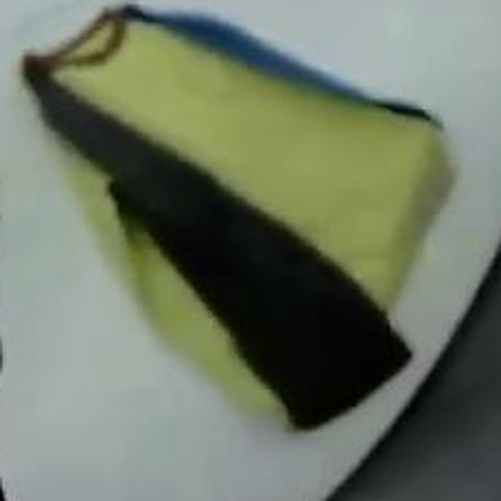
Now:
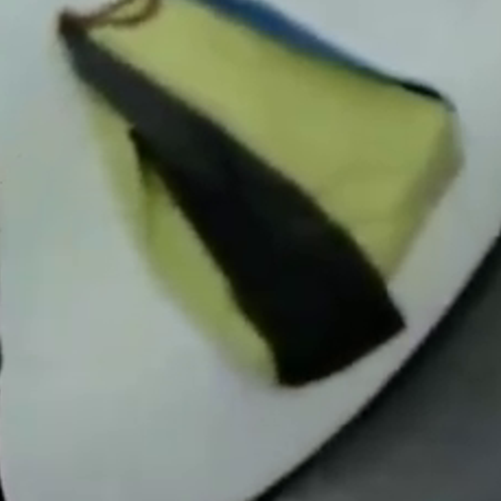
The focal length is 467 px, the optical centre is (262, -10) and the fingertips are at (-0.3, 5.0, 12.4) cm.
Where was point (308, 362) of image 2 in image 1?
[318, 404]
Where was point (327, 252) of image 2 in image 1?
[324, 293]
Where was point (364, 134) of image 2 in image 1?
[349, 162]
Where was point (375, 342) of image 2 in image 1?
[383, 377]
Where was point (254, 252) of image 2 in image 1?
[253, 304]
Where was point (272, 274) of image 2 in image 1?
[272, 323]
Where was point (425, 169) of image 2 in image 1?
[416, 195]
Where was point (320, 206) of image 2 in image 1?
[311, 244]
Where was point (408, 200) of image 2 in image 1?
[401, 230]
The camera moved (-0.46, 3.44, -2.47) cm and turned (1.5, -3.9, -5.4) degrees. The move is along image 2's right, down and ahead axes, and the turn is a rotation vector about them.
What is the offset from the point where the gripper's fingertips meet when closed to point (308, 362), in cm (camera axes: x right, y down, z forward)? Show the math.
Match in image 1: (318, 404)
Lens distortion: too large to triangulate
Estimated depth ≈ 20.2 cm
Right of the camera ≈ 2.6 cm
Down from the camera ≈ 21.2 cm
From the fingertips = (right, down, depth) − fingertips = (2.6, 21.2, 20.2) − (-0.3, 5.0, 12.4) = (2.9, 16.2, 7.8) cm
Between the fingers? no
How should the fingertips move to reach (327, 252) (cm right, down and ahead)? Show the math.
Match in image 1: (324, 293)
Lens distortion: too large to triangulate
Estimated depth ≈ 26.4 cm
Right of the camera ≈ 4.2 cm
Down from the camera ≈ 16.9 cm
From the fingertips = (right, down, depth) − fingertips = (4.2, 16.9, 26.4) − (-0.3, 5.0, 12.4) = (4.5, 11.9, 14.0) cm
Between the fingers? no
